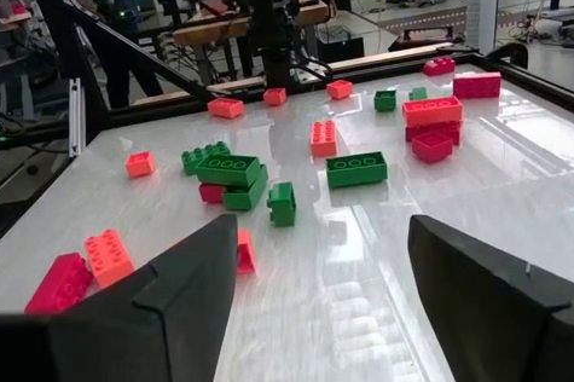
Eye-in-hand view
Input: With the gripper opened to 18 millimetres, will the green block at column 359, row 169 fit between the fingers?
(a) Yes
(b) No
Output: (b)
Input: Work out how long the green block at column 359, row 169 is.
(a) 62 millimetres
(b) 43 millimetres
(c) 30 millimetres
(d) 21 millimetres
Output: (a)
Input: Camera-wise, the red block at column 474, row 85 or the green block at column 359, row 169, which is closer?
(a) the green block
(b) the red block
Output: (a)
